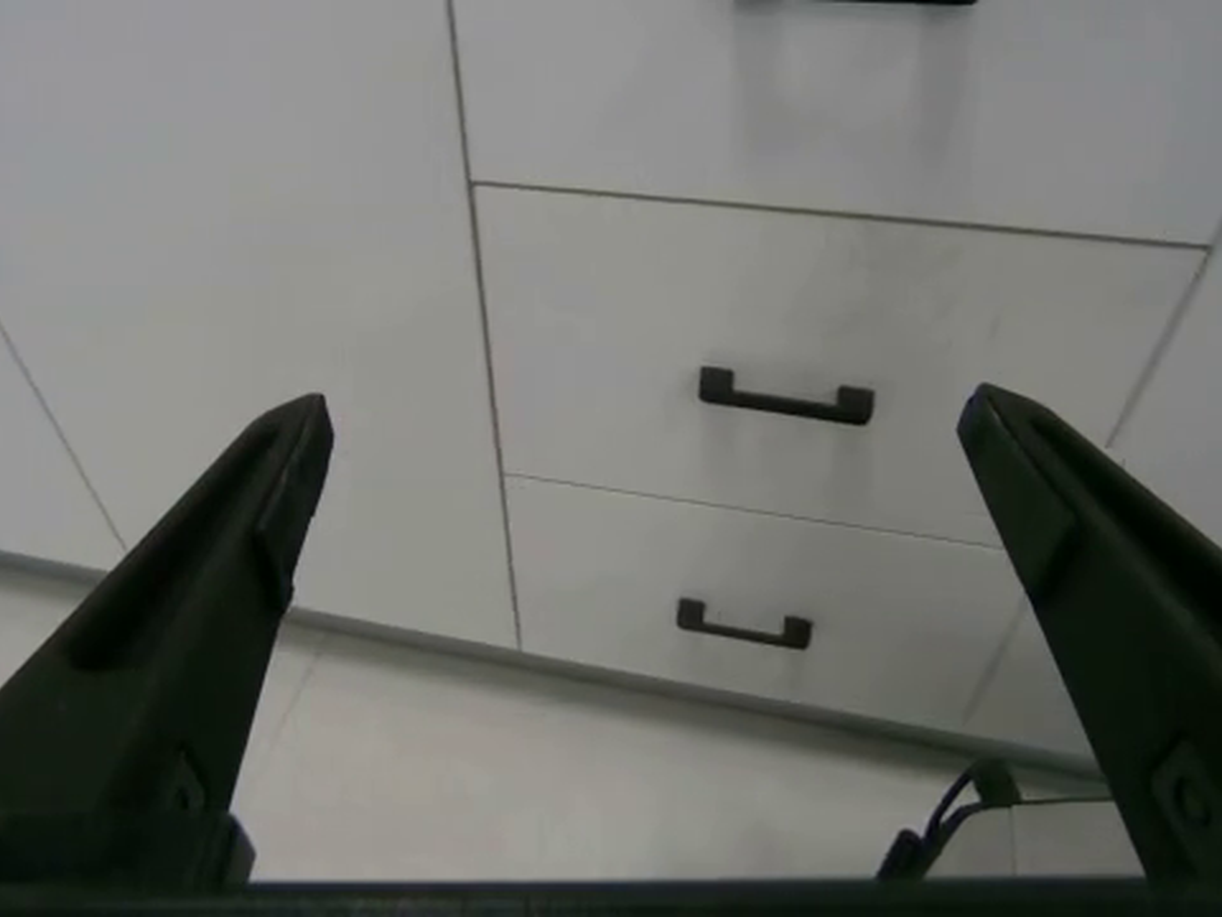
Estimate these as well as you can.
how long the drawer at <650, 291> in real life
A. 35 centimetres B. 54 centimetres
Answer: A.
Could you figure out which of the handle at <688, 612> and the drawer at <650, 291> is farther away?
A. the drawer B. the handle
Answer: B.
